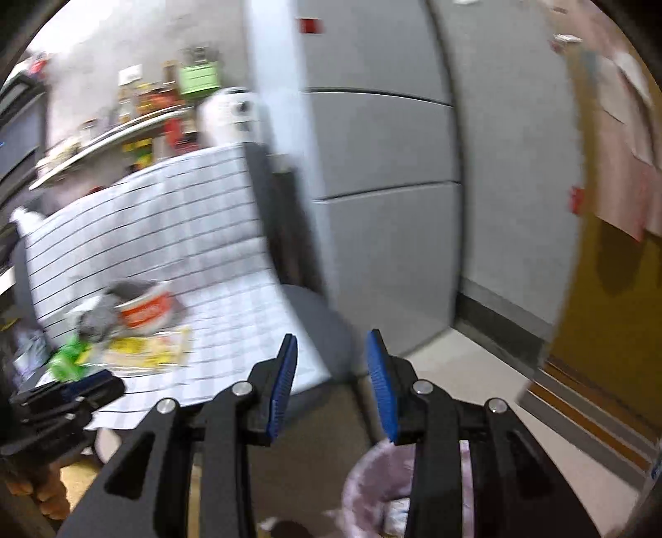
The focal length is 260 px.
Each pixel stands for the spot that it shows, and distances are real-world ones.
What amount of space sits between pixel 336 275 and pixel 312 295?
0.177 metres

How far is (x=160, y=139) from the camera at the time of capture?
67.1cm

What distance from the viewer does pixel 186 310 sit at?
499 mm

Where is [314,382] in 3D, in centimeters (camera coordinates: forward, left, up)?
(27.0, 1.8, -11.6)

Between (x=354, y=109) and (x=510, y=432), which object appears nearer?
(x=510, y=432)

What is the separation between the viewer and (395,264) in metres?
0.712

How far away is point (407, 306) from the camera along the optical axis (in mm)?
797

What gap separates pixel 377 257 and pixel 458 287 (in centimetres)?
51.4

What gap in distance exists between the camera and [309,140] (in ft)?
1.650

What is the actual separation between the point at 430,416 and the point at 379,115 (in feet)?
2.149

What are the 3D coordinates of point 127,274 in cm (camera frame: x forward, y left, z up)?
(44.5, 46.2, 1.0)

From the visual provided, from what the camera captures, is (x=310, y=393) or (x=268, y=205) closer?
(x=310, y=393)

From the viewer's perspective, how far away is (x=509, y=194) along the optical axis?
2.070 feet

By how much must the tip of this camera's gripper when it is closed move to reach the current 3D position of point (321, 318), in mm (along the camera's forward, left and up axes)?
(261, 14, -23)

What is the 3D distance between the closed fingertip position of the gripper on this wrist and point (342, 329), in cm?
23.2

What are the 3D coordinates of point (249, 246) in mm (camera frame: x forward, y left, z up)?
(539, 178, 72)

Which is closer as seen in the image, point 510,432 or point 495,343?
point 510,432

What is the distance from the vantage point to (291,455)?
543 millimetres

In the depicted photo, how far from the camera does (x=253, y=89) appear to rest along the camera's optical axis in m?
0.797

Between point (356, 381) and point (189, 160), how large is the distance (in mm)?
568

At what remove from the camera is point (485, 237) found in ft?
2.558

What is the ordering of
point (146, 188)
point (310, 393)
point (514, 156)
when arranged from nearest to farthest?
point (310, 393), point (146, 188), point (514, 156)

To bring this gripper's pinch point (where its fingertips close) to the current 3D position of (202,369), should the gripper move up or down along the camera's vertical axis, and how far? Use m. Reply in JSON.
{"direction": "down", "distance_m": 0.089}

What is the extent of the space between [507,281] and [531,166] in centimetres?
40.5

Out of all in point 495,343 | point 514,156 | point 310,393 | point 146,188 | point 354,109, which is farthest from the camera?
point 495,343

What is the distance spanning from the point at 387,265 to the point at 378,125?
37.7cm

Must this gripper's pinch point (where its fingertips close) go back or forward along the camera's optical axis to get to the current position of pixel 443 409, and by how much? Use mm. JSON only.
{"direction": "back", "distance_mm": 64}
